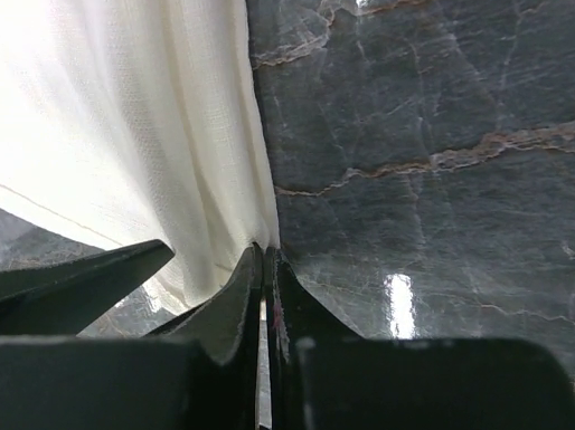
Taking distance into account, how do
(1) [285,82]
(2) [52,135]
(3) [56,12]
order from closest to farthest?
(1) [285,82]
(3) [56,12]
(2) [52,135]

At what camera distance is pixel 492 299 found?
4.68 inches

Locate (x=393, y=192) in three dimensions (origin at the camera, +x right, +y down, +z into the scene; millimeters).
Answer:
(28, -6, 118)

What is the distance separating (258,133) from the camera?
129 millimetres

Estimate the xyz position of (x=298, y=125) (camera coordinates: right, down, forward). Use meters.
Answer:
(0.003, -0.025, 0.123)

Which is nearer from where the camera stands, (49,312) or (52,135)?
(49,312)

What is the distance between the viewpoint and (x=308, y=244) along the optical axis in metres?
0.14

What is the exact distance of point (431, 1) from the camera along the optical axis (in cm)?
9.0

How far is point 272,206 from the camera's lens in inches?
5.60

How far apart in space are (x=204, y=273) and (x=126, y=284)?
29 mm

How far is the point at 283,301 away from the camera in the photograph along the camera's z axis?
9.7cm

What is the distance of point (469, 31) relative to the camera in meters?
0.09

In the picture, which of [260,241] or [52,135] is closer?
[260,241]

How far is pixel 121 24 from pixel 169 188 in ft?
0.17

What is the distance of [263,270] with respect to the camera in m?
0.13

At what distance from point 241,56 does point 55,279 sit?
0.268 feet

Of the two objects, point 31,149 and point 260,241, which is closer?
point 260,241

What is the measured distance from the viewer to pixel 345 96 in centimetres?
11.1

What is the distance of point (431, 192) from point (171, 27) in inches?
3.30

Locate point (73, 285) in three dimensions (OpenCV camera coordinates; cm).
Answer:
(-6.2, 2.0, 12.5)

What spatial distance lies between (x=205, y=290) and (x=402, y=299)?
2.97 inches

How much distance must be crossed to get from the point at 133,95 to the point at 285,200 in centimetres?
5.8

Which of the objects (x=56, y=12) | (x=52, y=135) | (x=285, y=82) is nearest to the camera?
(x=285, y=82)
